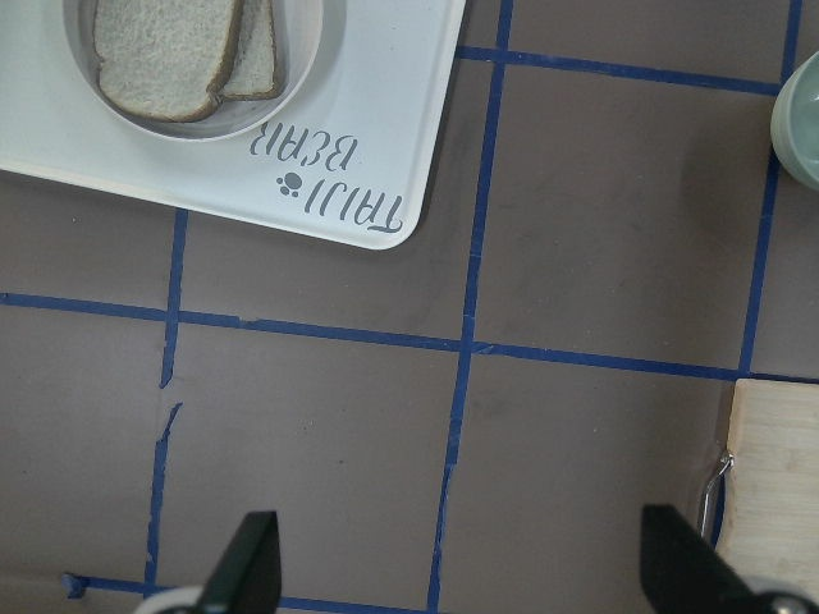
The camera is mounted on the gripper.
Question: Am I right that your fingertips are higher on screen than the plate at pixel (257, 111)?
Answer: no

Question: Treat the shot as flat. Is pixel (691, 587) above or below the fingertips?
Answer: below

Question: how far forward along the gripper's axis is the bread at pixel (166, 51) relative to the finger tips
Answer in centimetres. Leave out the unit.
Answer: 31.0

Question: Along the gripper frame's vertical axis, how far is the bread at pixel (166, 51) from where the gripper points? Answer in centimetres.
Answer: 21.6 up

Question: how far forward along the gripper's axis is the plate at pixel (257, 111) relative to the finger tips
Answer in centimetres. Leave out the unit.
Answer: 34.3

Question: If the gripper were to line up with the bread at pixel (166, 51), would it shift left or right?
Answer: left

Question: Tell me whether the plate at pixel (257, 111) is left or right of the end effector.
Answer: left

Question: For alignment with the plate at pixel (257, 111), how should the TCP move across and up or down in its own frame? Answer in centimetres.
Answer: 13.8 left, 17.9 up

